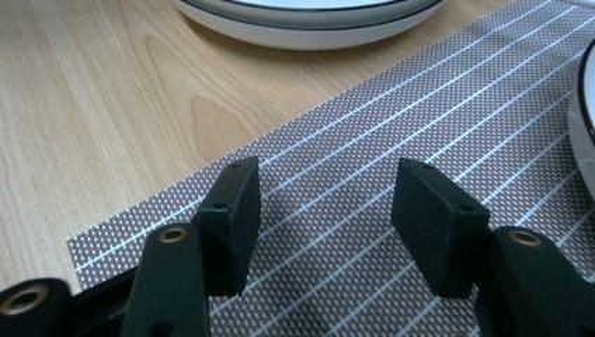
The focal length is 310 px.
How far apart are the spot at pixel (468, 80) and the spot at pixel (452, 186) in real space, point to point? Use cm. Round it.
10
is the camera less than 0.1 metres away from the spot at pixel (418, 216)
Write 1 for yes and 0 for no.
1
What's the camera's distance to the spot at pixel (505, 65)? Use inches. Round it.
6
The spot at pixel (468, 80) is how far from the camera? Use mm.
152
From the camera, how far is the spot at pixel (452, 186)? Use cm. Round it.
8
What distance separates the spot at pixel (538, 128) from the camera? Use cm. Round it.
14
